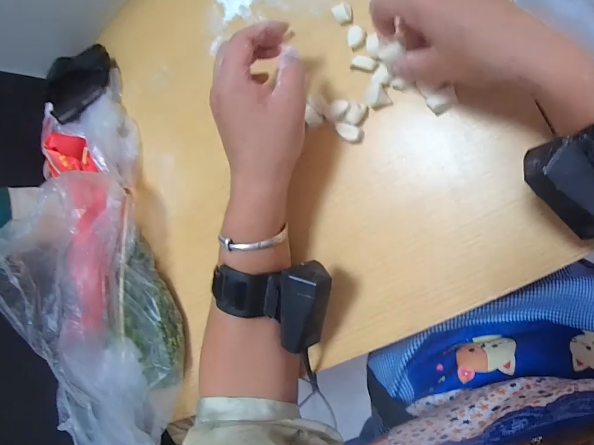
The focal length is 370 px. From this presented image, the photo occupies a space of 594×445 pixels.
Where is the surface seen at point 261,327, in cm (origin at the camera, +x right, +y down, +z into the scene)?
(-3.0, 8.1, 28.2)

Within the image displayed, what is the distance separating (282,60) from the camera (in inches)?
10.31

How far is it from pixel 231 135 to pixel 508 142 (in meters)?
0.203

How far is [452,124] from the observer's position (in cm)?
26.2

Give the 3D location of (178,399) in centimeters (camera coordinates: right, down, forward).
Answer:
(-15.5, 20.2, 39.5)

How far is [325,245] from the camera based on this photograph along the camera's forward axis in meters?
0.313

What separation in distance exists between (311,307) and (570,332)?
0.269 m

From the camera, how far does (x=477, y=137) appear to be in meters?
0.253

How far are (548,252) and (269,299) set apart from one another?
0.713ft

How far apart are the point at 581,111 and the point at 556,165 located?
0.039 m

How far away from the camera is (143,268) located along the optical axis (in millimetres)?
401

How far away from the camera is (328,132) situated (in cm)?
30.9

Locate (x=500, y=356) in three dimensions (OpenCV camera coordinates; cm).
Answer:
(18.9, 12.6, 29.3)

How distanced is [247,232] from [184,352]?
208 mm

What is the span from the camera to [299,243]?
0.326 meters

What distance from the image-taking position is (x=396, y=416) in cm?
34.3

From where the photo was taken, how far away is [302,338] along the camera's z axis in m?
0.273

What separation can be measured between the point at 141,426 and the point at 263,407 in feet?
0.623
